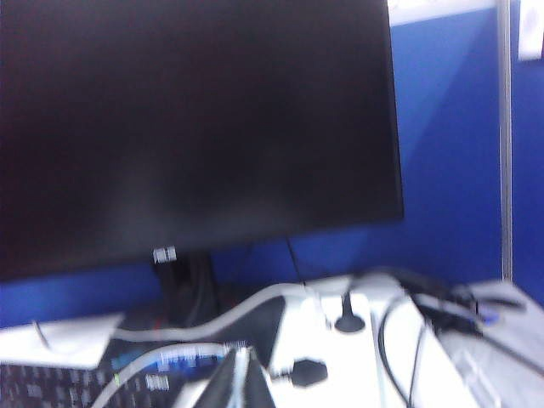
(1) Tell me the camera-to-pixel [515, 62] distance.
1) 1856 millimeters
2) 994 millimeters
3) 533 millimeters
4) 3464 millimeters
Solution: 3) 533 millimeters
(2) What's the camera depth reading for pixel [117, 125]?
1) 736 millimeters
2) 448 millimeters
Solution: 2) 448 millimeters
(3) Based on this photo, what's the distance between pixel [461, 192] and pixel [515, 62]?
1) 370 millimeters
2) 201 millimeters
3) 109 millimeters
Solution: 2) 201 millimeters
